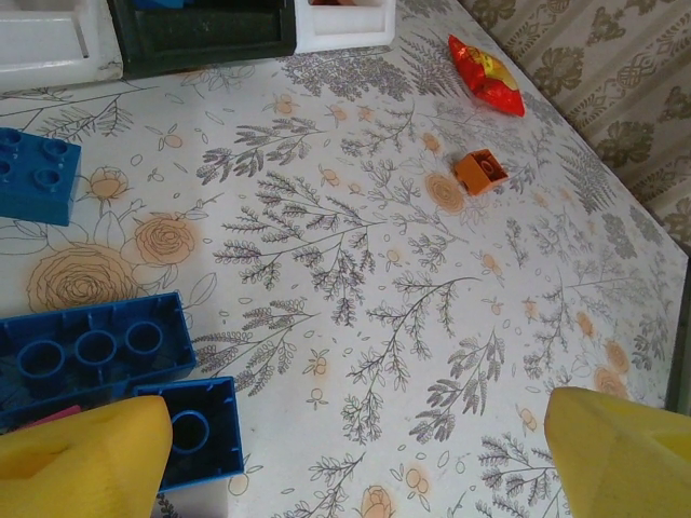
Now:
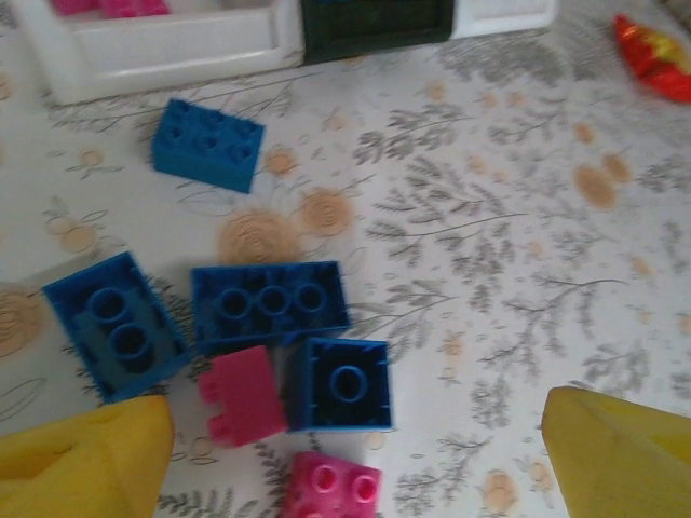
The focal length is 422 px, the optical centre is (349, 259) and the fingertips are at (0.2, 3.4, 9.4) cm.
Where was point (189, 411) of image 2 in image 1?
out of view
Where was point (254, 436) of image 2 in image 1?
out of view
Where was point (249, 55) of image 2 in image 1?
[52, 65]
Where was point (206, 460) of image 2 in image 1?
out of view
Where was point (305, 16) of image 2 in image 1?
[119, 24]
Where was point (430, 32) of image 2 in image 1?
[271, 47]
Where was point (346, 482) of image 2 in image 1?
out of view
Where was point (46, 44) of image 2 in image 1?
out of view
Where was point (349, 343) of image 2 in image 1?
[188, 385]
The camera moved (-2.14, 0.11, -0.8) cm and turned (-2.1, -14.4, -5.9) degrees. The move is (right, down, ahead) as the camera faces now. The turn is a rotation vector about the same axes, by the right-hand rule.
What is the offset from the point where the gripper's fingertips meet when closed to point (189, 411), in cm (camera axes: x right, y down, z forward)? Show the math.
Match in image 1: out of view, so can't triangulate
Depth: about 16.7 cm
Right of the camera = (x - centre x) * depth / focal length = (189 - 349) * 16.7 / 422 = -6.3 cm
Down from the camera = (y - centre y) * depth / focal length = (411 - 259) * 16.7 / 422 = 6.0 cm
From the fingertips = (right, down, depth) - fingertips = (-6.3, 6.0, 16.7) - (0.2, 3.4, 9.4) = (-6.5, 2.6, 7.3) cm
Would the fingertips close on that exact spot? no
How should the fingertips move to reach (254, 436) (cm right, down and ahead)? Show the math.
Match in image 1: out of view, so can't triangulate
Depth: about 14.3 cm
Right of the camera = (x - centre x) * depth / focal length = (254 - 349) * 14.3 / 422 = -3.2 cm
Down from the camera = (y - centre y) * depth / focal length = (436 - 259) * 14.3 / 422 = 6.0 cm
From the fingertips = (right, down, depth) - fingertips = (-3.2, 6.0, 14.3) - (0.2, 3.4, 9.4) = (-3.4, 2.6, 4.9) cm
Would the fingertips close on that exact spot? no
